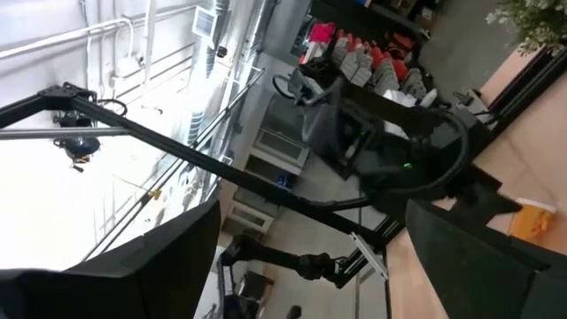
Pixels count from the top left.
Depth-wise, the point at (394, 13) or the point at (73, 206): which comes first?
point at (73, 206)
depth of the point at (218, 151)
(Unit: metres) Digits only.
5.40
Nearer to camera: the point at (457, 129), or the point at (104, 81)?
point at (457, 129)
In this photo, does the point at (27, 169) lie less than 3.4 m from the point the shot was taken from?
yes
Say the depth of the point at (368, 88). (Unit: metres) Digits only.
2.84
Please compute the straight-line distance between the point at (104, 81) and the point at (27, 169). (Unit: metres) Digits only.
1.07
